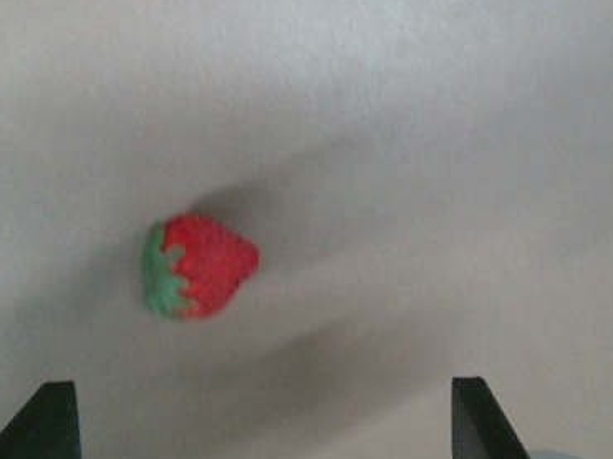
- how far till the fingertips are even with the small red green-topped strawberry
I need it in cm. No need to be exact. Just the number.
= 3
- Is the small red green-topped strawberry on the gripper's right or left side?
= left
